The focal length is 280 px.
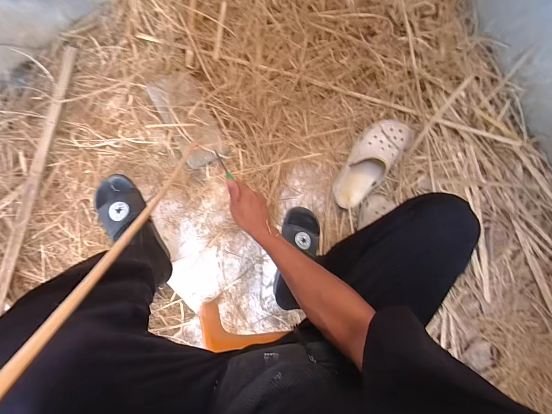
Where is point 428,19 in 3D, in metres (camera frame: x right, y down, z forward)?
(0.401, -0.493, 0.726)

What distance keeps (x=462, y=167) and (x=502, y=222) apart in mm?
237

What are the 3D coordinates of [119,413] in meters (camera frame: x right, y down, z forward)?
(-0.155, 0.205, 0.273)

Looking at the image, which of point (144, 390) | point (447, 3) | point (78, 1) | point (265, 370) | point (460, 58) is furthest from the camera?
point (460, 58)

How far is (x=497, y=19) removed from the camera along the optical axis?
739 millimetres

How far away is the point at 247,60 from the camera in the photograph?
693 mm

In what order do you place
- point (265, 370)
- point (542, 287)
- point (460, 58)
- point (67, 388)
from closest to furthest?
point (67, 388) < point (265, 370) < point (460, 58) < point (542, 287)

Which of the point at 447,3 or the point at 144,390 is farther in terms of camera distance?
the point at 447,3

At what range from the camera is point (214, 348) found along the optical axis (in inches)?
21.39

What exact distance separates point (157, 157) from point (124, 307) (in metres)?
0.476

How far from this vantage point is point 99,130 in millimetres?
661

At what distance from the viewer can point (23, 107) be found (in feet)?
2.068

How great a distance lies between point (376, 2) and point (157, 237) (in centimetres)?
78.8

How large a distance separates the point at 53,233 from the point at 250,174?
0.490 metres

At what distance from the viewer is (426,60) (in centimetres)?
75.2

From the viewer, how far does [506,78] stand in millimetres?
788

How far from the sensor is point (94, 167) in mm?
658

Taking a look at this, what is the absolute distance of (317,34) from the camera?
0.707 meters

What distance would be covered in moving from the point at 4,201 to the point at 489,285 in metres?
1.335

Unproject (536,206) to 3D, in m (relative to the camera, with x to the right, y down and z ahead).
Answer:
(0.840, -0.001, 0.890)

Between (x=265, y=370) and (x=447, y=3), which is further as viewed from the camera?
(x=447, y=3)

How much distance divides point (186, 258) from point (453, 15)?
37.49 inches

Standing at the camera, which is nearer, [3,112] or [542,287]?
[3,112]
